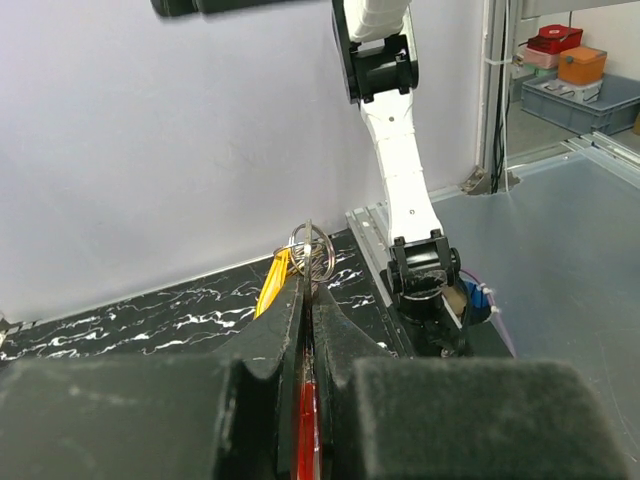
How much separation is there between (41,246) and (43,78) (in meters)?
0.316

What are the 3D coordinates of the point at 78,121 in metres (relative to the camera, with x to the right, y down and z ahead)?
(-0.358, -0.185, 0.594)

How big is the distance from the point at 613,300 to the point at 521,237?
16.7 cm

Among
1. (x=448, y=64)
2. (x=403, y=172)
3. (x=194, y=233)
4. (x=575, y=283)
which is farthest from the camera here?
(x=194, y=233)

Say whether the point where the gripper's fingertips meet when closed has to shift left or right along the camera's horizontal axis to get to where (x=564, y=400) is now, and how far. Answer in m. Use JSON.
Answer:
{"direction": "right", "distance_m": 0.022}

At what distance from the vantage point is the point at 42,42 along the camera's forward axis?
52.4 centimetres

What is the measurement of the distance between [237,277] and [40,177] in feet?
1.203

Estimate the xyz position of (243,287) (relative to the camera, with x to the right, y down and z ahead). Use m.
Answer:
(-0.126, 0.082, 0.719)

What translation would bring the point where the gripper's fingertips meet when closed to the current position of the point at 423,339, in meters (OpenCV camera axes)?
(0.155, 0.115, 0.392)

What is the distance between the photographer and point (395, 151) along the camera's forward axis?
1.570ft

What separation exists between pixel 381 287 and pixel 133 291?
20.12 inches

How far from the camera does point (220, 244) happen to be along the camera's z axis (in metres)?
0.783

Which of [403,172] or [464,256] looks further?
[464,256]

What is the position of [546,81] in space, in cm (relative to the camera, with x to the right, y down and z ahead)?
(149.1, -102.7, 247.0)

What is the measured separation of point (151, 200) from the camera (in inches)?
27.47

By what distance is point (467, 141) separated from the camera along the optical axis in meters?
0.759

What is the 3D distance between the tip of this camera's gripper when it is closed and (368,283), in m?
0.520

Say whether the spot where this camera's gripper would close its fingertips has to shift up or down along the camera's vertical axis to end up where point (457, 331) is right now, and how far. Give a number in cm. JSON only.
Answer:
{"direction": "down", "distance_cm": 10.3}

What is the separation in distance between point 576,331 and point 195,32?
662mm

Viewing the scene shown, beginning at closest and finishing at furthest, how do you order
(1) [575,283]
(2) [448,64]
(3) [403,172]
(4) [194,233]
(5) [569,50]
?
1. (3) [403,172]
2. (1) [575,283]
3. (2) [448,64]
4. (4) [194,233]
5. (5) [569,50]

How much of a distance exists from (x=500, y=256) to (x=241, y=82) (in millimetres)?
499

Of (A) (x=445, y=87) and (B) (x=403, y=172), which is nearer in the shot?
(B) (x=403, y=172)

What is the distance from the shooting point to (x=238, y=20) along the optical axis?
0.549m

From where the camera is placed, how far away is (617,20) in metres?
2.169

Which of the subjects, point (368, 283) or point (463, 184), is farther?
point (463, 184)

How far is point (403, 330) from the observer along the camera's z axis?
22.44 inches

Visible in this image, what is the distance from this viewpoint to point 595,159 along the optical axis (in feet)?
2.557
